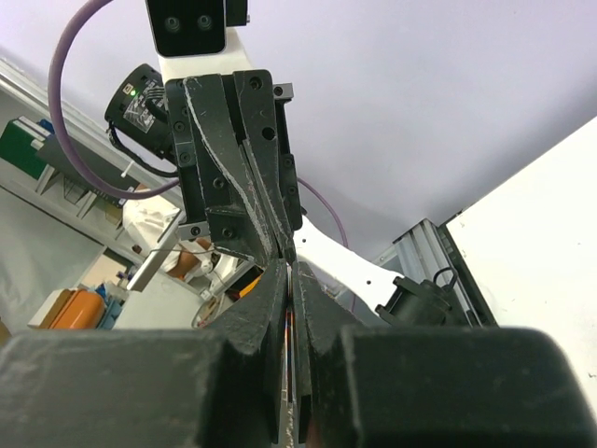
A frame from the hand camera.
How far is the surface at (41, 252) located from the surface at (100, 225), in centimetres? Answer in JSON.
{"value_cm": 43.1}
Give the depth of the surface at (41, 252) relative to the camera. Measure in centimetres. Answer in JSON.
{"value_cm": 260.8}
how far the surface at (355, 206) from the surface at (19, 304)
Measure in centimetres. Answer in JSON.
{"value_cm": 251.0}
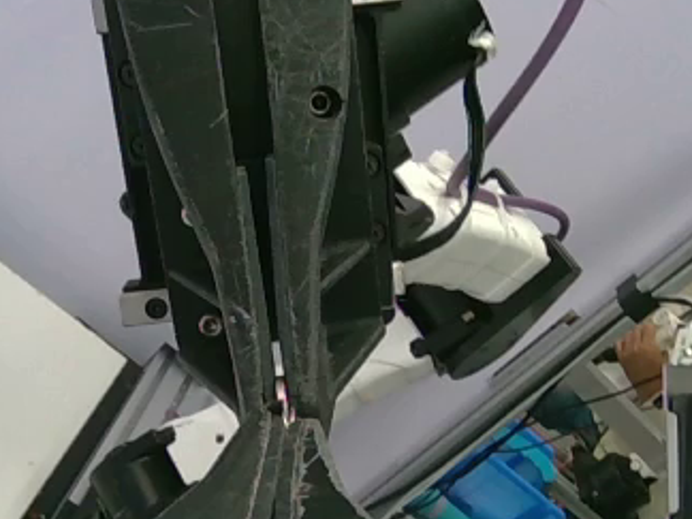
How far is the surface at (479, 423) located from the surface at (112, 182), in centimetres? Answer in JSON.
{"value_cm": 44.5}
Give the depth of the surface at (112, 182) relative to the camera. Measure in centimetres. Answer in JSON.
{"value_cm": 84.8}
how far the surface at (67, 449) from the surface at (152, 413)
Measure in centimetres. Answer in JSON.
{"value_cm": 12.1}
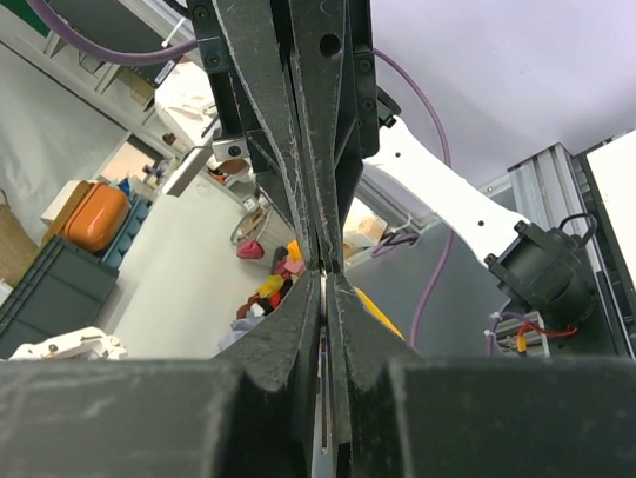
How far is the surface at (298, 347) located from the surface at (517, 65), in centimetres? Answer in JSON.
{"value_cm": 67.0}
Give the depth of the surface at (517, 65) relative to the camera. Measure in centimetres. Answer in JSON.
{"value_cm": 63.1}
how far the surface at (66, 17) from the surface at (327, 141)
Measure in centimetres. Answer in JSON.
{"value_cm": 83.6}
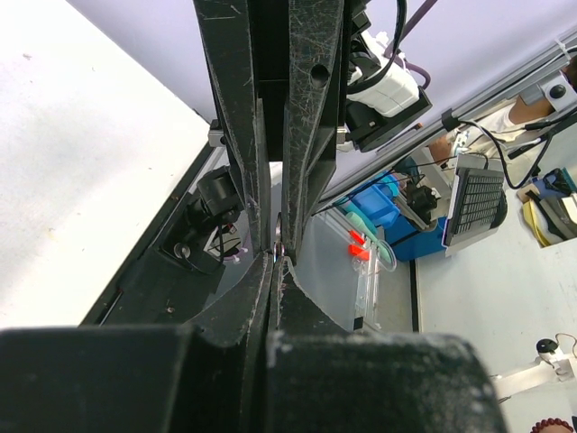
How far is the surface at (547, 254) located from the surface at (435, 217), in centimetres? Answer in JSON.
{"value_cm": 119.2}
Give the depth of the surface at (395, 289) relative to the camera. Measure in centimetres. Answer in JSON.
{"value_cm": 264.6}
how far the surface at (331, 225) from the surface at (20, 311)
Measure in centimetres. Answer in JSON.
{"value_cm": 71.5}
